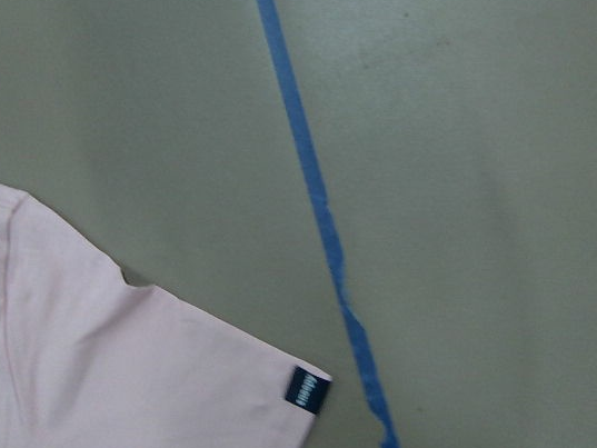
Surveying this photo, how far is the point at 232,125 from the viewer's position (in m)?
0.302

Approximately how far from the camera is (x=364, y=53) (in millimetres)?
293

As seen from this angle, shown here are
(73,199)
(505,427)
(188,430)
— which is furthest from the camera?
(73,199)

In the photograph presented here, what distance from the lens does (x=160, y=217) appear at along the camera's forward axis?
304 mm

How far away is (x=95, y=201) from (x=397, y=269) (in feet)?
0.602

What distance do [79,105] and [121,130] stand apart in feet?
0.108

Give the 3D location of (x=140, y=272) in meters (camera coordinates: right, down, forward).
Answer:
(-0.093, 0.029, 0.304)

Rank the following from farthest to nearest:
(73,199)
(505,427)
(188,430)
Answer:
(73,199) > (188,430) > (505,427)

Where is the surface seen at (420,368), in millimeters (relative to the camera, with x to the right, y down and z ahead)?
(65, 77, 276)

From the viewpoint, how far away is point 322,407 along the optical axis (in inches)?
11.10

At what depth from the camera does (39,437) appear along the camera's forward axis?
0.303m

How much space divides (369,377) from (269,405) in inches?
2.26

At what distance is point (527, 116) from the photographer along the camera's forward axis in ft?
0.909

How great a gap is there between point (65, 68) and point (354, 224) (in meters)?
0.205

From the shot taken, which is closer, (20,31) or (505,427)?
(505,427)

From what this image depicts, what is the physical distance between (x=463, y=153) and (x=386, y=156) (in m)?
0.042

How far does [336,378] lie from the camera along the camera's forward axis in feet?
0.925

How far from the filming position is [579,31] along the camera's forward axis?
27.6 centimetres

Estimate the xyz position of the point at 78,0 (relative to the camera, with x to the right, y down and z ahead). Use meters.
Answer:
(-0.139, -0.141, 0.323)

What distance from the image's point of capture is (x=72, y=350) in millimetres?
304

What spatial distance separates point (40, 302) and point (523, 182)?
0.285 m
